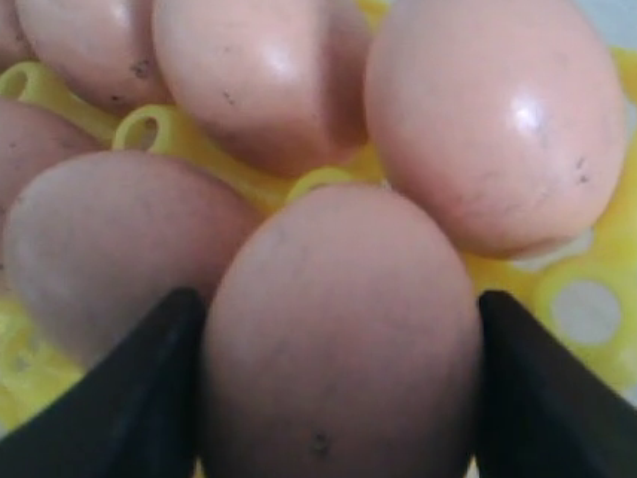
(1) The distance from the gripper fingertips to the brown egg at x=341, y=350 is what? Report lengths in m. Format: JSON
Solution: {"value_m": 0.032}
